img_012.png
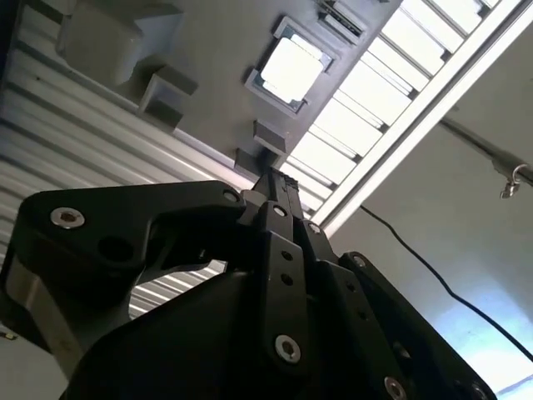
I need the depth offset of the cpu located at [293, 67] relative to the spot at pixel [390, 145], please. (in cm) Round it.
-6 cm.
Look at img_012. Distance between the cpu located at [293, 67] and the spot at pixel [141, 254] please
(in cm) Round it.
They're about 24 cm apart.
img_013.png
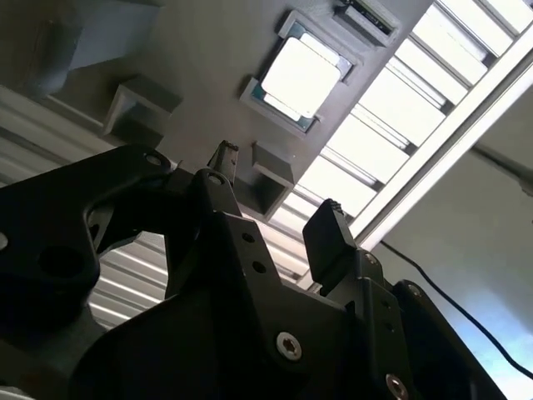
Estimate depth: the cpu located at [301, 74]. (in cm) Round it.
21 cm, roughly.
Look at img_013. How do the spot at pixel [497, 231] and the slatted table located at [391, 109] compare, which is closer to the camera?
the slatted table located at [391, 109]
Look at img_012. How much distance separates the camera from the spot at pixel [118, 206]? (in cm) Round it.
That's 8 cm.
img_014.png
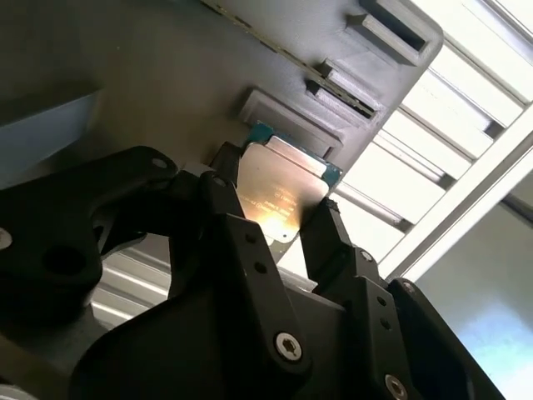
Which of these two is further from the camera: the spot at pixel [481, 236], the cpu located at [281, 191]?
The spot at pixel [481, 236] is more distant.
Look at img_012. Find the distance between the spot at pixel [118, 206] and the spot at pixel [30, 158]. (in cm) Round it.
Straight line: 33 cm.
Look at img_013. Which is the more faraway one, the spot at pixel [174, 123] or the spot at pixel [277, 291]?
It would be the spot at pixel [174, 123].
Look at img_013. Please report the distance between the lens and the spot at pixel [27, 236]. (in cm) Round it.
I'd say 6 cm.
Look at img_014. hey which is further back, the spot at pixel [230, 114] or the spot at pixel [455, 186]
The spot at pixel [455, 186] is further away.
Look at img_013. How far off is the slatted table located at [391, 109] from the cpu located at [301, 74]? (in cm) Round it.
My estimate is 8 cm.
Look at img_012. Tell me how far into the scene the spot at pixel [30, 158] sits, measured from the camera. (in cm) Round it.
Somewhere near 34 cm.
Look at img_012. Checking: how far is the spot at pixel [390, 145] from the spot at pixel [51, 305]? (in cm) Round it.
Best guess: 33 cm.
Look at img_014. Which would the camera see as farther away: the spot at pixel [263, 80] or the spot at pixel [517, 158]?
That's the spot at pixel [517, 158].
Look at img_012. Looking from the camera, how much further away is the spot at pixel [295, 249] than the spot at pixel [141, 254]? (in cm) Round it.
Around 3 cm, I think.
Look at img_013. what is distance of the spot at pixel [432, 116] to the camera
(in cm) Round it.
That's 25 cm.
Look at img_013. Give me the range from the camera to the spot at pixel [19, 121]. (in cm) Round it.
24 cm.
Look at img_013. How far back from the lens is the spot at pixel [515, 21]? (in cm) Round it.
Its depth is about 22 cm.
